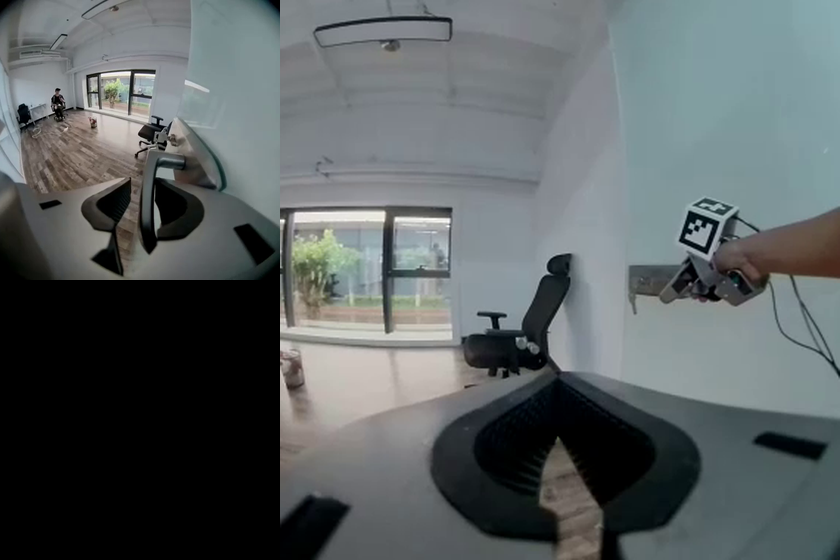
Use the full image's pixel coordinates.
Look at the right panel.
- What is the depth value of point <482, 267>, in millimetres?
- 2798 mm
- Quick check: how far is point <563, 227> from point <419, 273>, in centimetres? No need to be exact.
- 215 cm
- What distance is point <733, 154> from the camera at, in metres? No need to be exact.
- 0.35 m
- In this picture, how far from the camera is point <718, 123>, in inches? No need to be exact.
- 14 in
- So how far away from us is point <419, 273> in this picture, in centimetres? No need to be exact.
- 273 cm
